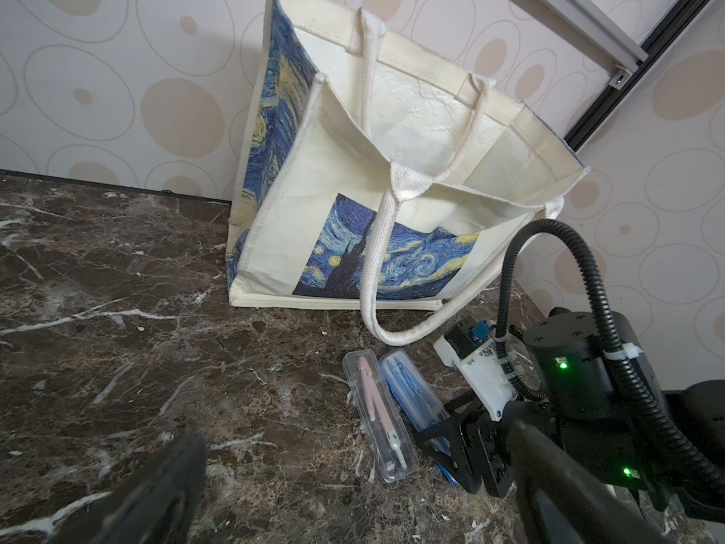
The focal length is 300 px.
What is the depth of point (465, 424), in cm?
29.4
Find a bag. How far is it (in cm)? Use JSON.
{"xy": [397, 167], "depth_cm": 20.8}
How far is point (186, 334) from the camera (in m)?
0.33
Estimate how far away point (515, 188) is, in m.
0.42
